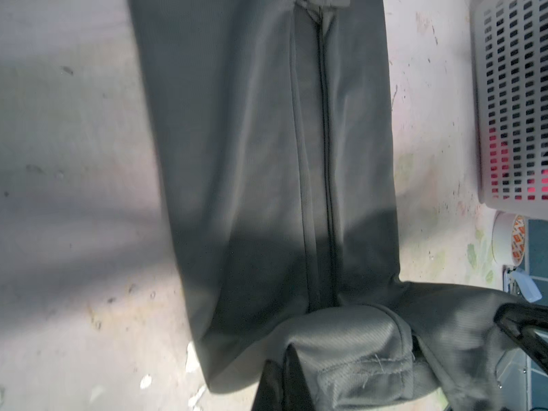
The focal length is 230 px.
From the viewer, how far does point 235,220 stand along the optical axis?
0.152 metres

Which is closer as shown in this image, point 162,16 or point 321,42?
point 162,16

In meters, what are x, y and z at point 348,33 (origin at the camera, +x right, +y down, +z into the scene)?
(0.060, -0.128, 0.192)

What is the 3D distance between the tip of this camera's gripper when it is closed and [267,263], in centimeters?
7.1

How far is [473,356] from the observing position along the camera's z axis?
0.141 metres

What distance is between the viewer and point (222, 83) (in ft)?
0.494

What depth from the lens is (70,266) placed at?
4.63 inches

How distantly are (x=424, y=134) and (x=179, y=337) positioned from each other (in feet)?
1.085

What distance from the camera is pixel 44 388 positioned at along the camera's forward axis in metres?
0.110

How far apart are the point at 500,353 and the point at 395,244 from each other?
10.0 cm

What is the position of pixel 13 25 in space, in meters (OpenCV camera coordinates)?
(-0.116, -0.075, 0.113)

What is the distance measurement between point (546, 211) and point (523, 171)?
0.057m

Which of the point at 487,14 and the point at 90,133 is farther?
the point at 487,14

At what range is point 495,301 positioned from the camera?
0.147 m

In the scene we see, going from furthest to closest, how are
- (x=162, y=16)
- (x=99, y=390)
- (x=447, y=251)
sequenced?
(x=447, y=251)
(x=162, y=16)
(x=99, y=390)

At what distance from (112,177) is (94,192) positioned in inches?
0.45

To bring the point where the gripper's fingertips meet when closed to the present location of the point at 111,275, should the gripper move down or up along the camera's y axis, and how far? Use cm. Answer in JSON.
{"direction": "up", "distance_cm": 2.2}

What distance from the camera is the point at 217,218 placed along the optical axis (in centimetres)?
14.6

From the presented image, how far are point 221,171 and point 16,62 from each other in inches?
3.89

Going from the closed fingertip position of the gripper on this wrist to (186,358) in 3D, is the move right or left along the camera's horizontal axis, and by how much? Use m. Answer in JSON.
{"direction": "left", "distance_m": 0.058}

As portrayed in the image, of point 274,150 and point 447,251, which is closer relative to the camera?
point 274,150

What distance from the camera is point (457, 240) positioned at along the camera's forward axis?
1.110ft

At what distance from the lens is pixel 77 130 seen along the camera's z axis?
0.400 feet

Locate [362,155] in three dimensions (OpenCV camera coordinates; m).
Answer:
(0.076, -0.039, 0.198)

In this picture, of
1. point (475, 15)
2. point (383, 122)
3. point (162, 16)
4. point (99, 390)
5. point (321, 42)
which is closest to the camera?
point (99, 390)

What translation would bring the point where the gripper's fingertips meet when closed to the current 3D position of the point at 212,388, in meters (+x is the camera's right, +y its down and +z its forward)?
(-0.043, 0.057, 0.057)

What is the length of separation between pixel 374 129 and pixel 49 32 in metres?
0.213
